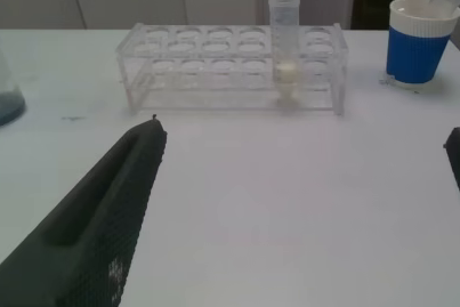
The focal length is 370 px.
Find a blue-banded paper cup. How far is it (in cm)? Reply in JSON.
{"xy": [420, 32], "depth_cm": 40.6}
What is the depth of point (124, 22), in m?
1.389
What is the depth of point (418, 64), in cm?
43.4
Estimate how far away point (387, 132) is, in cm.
38.7
